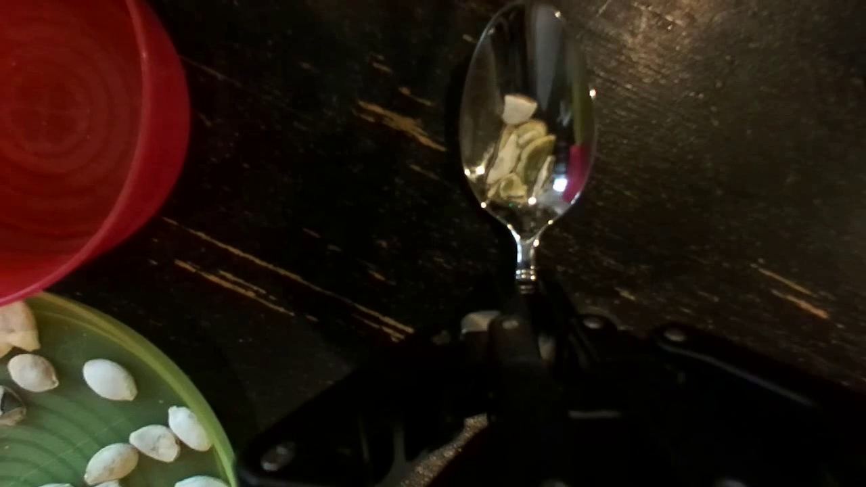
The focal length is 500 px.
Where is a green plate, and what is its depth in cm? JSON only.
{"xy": [76, 421], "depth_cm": 17.6}
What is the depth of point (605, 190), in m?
0.171
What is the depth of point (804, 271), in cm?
17.4
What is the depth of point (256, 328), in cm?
17.7
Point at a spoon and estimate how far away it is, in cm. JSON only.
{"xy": [528, 117], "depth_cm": 15.3}
